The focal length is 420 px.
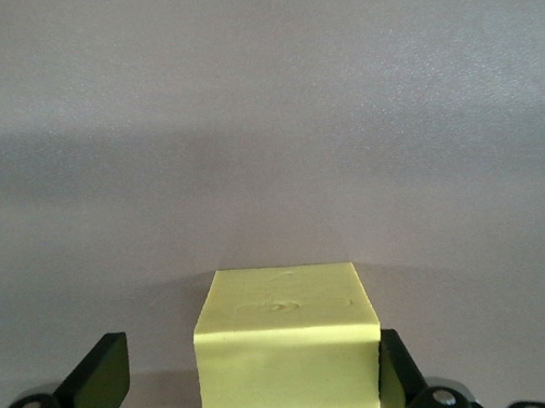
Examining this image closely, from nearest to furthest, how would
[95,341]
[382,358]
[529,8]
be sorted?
1. [382,358]
2. [529,8]
3. [95,341]

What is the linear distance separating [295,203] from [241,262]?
0.121ft

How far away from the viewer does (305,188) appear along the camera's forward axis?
18.5 centimetres

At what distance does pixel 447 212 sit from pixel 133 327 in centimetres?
15.4

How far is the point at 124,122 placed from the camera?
181mm

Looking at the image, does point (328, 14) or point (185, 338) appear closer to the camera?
point (328, 14)

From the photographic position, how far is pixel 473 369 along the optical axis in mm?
201

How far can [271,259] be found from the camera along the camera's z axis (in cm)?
19.2

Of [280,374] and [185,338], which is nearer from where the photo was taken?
[280,374]

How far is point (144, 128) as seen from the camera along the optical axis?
18.1 cm

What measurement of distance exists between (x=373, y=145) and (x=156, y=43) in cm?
10.3

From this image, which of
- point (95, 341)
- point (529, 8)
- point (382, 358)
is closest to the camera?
point (382, 358)

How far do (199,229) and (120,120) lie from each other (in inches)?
2.31

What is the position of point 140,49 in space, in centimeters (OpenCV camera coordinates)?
(-5.6, -6.6, 17.5)

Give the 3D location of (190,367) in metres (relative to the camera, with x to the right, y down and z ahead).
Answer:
(-0.039, 0.078, 0.203)

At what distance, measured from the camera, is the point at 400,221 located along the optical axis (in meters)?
0.188

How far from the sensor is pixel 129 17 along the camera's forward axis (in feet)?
0.565

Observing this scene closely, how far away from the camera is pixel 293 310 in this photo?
0.148 meters

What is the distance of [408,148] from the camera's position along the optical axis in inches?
7.13

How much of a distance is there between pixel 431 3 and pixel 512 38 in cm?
3.7

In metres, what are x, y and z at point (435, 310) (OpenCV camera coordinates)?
(0.076, 0.050, 0.196)

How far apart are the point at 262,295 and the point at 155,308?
0.203 feet
